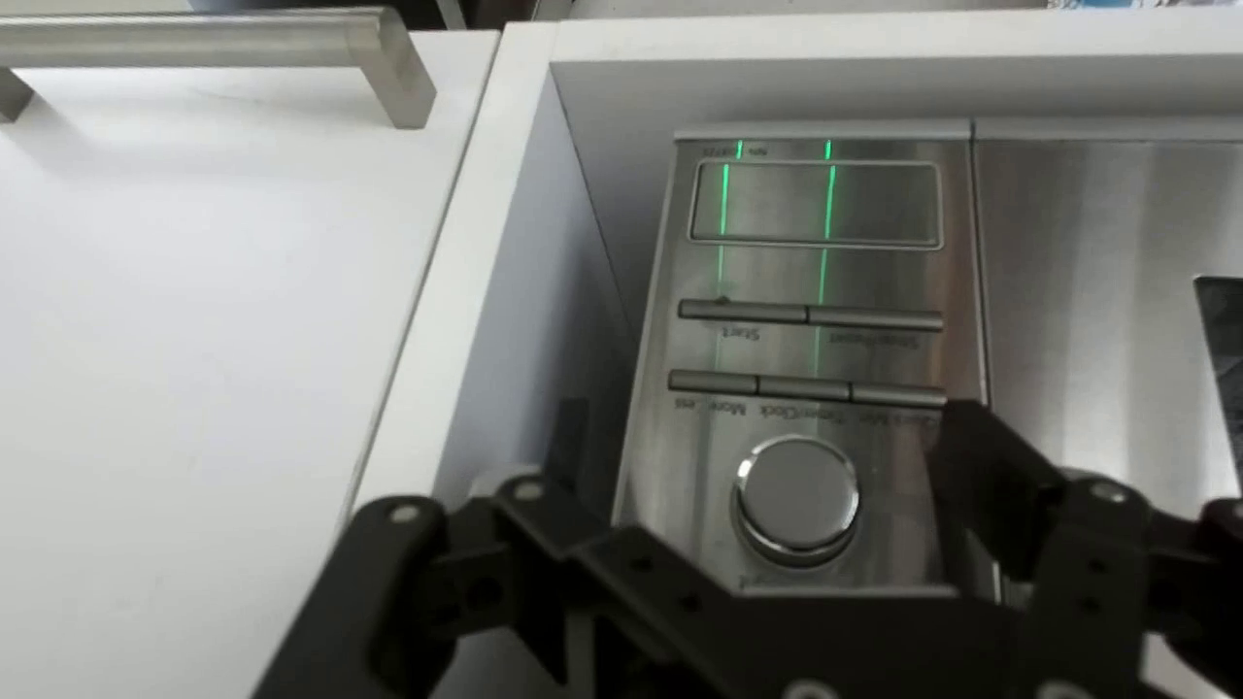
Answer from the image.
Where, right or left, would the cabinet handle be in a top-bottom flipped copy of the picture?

left

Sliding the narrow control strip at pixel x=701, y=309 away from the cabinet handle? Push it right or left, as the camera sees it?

right

